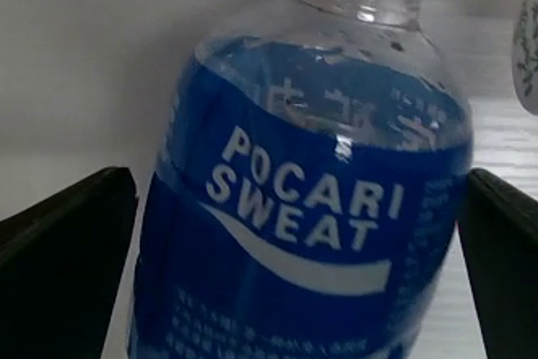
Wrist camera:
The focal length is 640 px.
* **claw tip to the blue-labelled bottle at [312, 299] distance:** 45 millimetres
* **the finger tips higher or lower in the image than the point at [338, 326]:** higher
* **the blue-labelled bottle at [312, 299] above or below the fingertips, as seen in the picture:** below
